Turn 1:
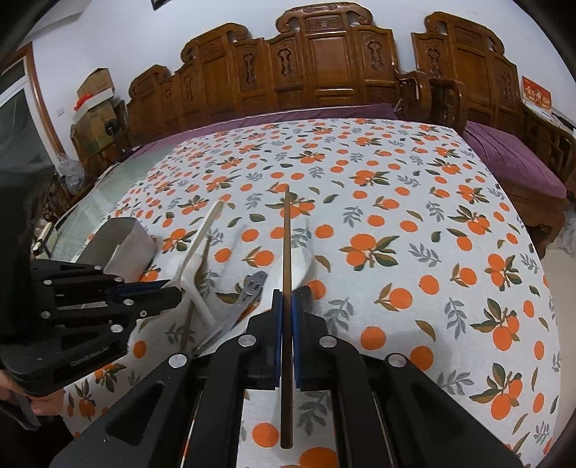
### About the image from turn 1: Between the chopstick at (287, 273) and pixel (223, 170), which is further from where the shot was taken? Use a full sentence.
Of pixel (223, 170) and the chopstick at (287, 273), the one with the larger depth is pixel (223, 170).

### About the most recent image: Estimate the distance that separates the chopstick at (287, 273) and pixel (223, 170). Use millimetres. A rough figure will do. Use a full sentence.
The Euclidean distance from the chopstick at (287, 273) to pixel (223, 170) measures 338 mm.

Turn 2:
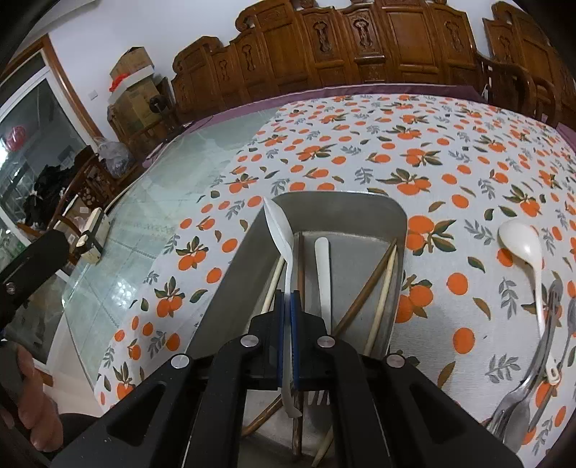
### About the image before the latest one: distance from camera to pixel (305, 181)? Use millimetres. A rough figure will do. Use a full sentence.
The z-distance from the camera to pixel (305, 181) is 317 mm.

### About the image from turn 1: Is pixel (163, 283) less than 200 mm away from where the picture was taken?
Yes

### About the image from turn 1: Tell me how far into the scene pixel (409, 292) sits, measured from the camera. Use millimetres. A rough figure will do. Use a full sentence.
The depth of pixel (409, 292) is 172 mm.

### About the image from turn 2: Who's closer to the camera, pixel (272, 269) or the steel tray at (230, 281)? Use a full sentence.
Of pixel (272, 269) and the steel tray at (230, 281), the one in front from the camera's view is the steel tray at (230, 281).

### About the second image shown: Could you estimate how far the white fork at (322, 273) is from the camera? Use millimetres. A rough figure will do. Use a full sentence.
Along the camera's viewing axis, the white fork at (322, 273) is 187 mm out.

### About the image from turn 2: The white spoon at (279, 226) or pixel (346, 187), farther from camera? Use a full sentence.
Out of the white spoon at (279, 226) and pixel (346, 187), the one further from the camera is pixel (346, 187).

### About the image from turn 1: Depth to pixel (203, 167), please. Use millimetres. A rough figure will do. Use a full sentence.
The camera's distance to pixel (203, 167) comes out to 441 mm.

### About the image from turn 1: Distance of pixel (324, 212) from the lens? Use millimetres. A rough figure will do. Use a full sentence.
Relative to the camera, pixel (324, 212) sits at a depth of 263 mm.

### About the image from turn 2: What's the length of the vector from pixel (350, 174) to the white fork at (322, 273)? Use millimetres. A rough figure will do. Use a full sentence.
Going straight from pixel (350, 174) to the white fork at (322, 273) covers 148 mm.

